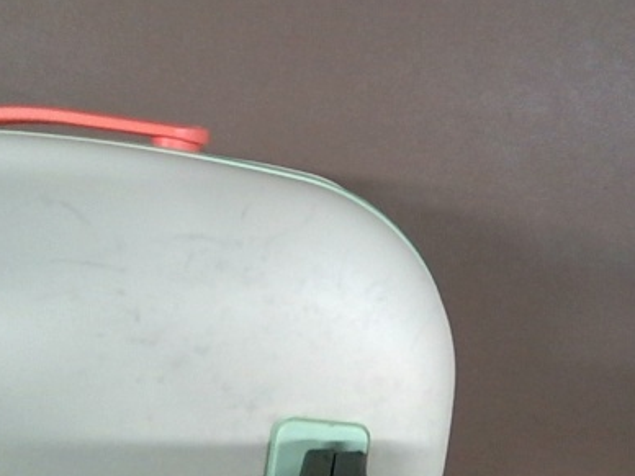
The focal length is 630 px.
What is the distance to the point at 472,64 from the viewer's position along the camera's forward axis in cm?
32.5

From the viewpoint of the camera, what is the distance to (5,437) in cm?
16.0

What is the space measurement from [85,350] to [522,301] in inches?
9.81

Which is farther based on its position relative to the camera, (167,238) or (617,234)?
(617,234)

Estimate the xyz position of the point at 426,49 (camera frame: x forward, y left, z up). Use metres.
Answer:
(0.324, -0.057, 0.097)

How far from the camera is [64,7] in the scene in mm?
325

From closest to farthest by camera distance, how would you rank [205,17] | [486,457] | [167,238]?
[167,238] < [205,17] < [486,457]

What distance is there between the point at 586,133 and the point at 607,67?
0.036m

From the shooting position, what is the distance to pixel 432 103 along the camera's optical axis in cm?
32.7

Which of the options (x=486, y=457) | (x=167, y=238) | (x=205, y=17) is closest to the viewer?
(x=167, y=238)

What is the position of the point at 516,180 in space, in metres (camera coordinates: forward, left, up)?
(0.332, -0.107, 0.031)

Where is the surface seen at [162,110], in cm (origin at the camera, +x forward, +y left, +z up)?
(33.0, 7.7, 6.5)

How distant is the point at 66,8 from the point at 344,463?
0.280 m

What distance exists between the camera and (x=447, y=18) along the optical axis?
0.322 m

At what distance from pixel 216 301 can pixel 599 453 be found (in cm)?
29.2

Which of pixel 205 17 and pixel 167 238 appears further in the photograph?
pixel 205 17

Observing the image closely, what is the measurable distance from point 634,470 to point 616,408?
42 millimetres

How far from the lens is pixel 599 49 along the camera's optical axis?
32.2 cm

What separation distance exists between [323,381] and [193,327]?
3.5 centimetres

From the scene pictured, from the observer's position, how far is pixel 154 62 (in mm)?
327

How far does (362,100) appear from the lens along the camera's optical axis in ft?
1.076

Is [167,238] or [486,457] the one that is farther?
[486,457]

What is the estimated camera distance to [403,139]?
330 millimetres
